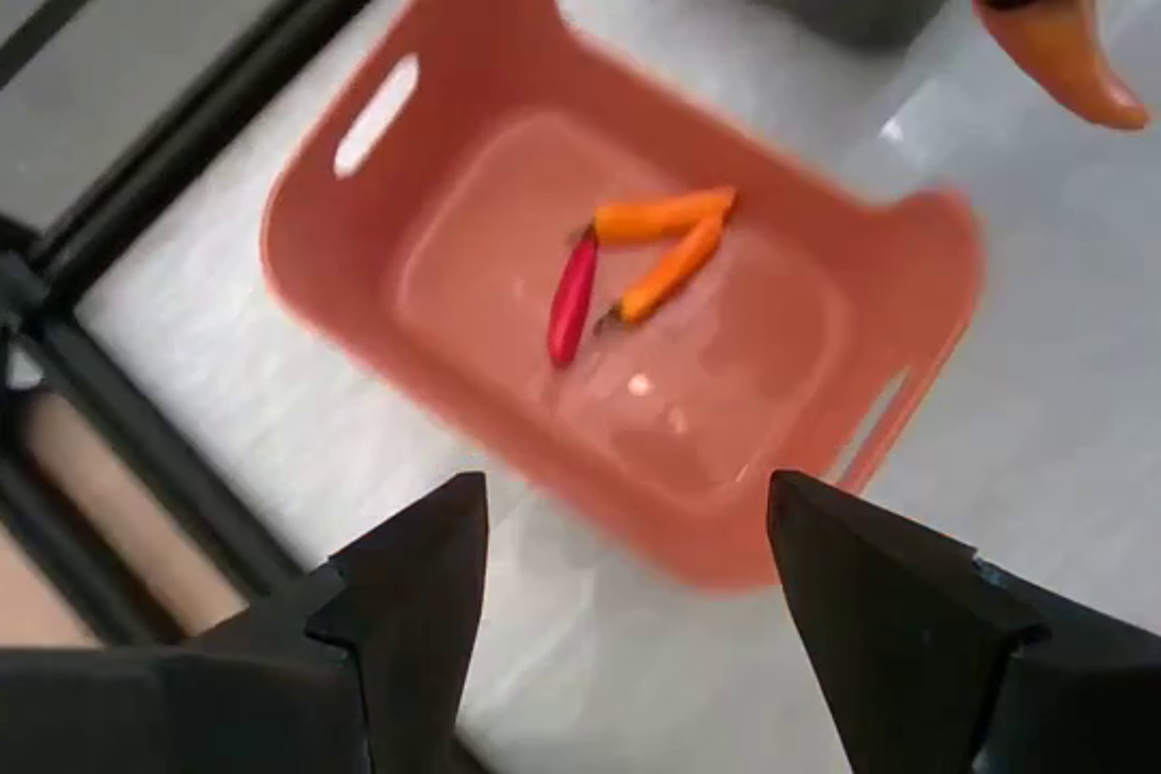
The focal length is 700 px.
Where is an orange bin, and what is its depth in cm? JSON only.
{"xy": [770, 377], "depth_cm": 27.8}
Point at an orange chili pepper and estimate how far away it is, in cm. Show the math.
Location: (637, 222)
Edges: (594, 228), (730, 206)
Apparent size = √((730 − 594)² + (228 − 206)²) = 138 px
Actual size ≈ 5.4 cm
Depth = focal length × actual size / apparent size = 700 × 5.4 / 138 = 27.4 cm
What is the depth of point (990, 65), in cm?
28.9
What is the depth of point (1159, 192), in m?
0.275
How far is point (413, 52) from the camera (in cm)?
24.4
